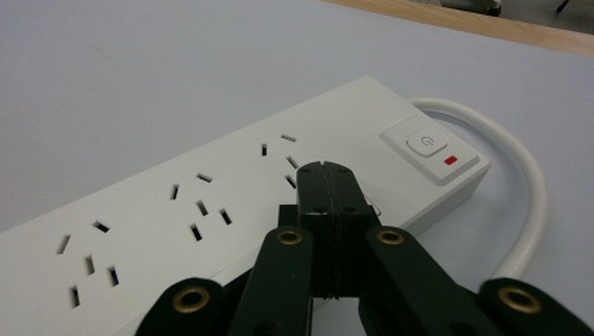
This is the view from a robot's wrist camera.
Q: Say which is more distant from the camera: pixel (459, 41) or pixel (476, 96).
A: pixel (459, 41)
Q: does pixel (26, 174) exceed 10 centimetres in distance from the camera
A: yep
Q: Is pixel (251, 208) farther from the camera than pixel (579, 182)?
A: nope
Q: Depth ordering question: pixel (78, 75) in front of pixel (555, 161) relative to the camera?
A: nope
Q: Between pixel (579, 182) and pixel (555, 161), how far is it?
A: 1.5 centimetres
